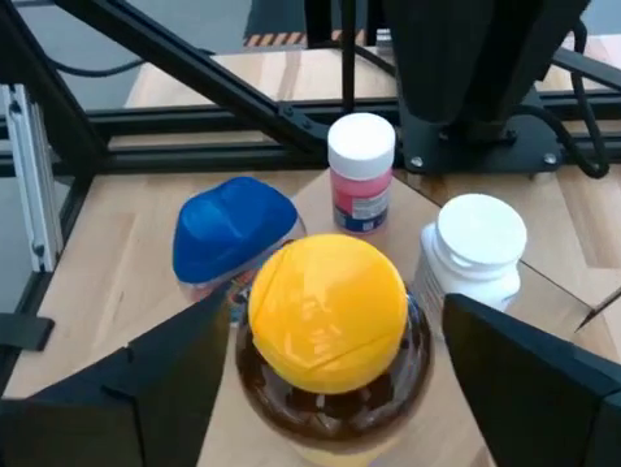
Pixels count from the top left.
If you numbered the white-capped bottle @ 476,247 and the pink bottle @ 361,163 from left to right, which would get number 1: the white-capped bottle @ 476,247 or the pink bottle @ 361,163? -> the pink bottle
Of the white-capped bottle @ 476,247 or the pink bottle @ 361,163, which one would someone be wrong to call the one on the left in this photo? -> the white-capped bottle
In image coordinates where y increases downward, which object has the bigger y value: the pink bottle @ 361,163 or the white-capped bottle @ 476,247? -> the white-capped bottle
